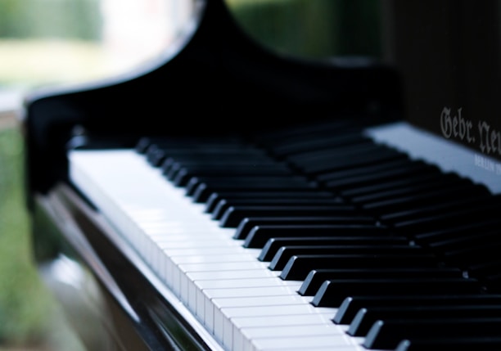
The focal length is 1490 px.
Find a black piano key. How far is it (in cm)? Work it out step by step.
Pixel: (390, 287)
Endpoints: (315, 294), (480, 284)
Apparent span = √((480 - 315)² + (294 - 284)²) = 165 px
Physical span ≈ 8.0 cm
Distance from the camera = focal length × physical span / apparent span = 1490 × 8.0 / 165 = 72.2 cm
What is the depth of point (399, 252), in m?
0.794
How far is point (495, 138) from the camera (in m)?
0.757
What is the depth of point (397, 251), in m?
0.795
